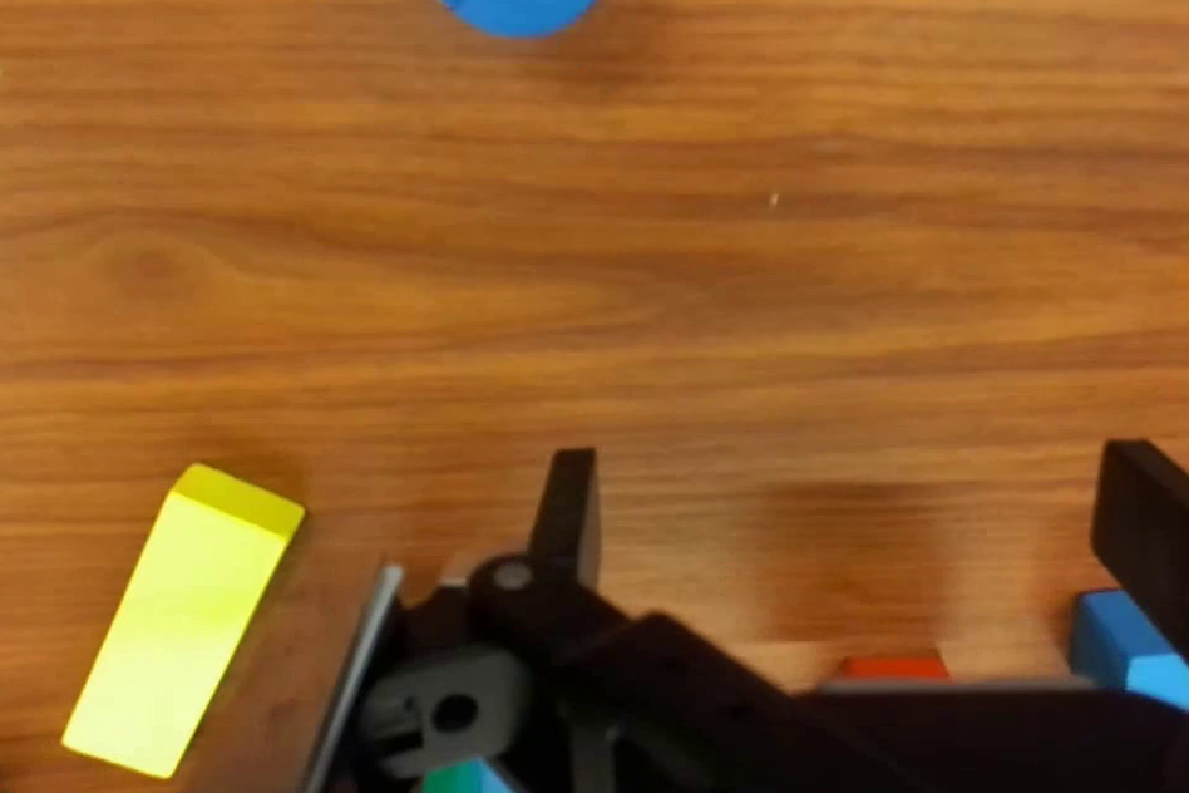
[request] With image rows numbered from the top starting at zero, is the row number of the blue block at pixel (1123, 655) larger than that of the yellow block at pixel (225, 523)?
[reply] yes
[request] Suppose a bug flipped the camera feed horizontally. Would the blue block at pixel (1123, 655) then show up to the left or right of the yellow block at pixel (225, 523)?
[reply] left
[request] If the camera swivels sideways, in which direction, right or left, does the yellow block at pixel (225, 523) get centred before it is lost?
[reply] left
